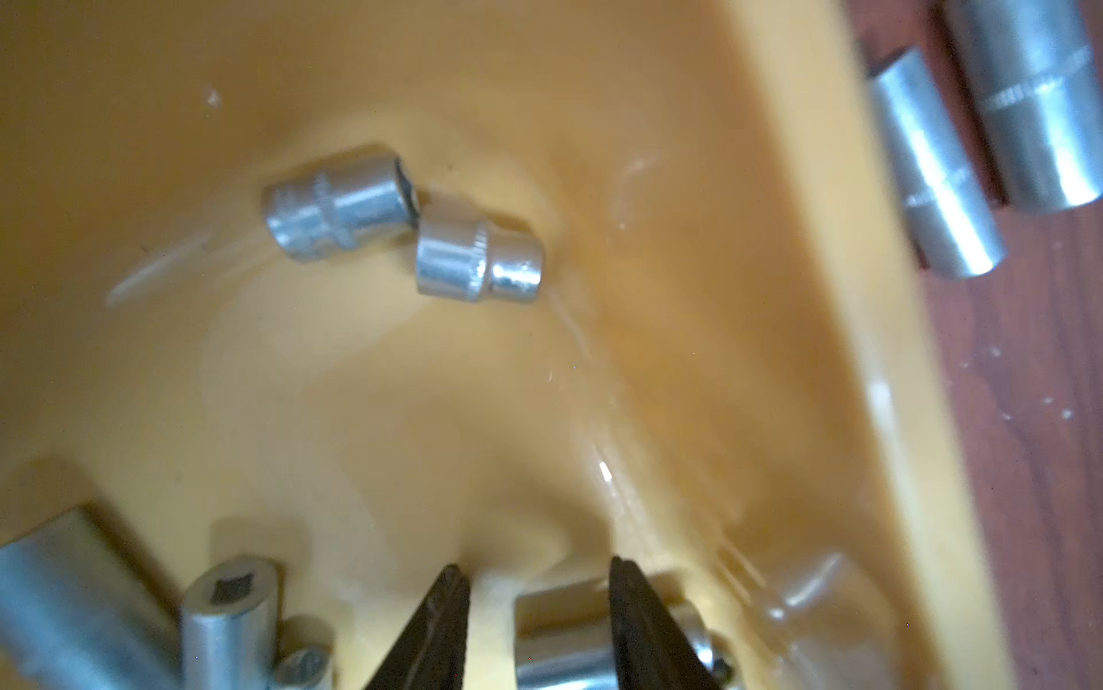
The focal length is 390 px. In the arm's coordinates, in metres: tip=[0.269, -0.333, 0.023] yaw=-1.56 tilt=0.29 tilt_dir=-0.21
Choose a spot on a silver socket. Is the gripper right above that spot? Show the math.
Silver socket: pixel (948, 214)
Spot straight below the gripper: (544, 558)
Offset right in the image ≈ 0.087 m
Offset up in the image ≈ 0.079 m
Image right, in the arm's axes = (cos(yaw), sin(yaw)) = (cos(-1.56), sin(-1.56)) = (0.011, -1.000)
Image up, in the arm's axes = (-sin(yaw), cos(yaw)) = (1.000, 0.011)
Move = offset right × image right + offset up × image up = 0.087 × (0.011, -1.000) + 0.079 × (1.000, 0.011) = (0.080, -0.086) m
Target = tip + move = (0.269, -0.333) + (0.080, -0.086) = (0.349, -0.419) m
Distance to move = √(0.080² + (-0.086)²) = 0.117 m
Lined up (within 0.02 m)? 0.117 ≥ 0.02, so no
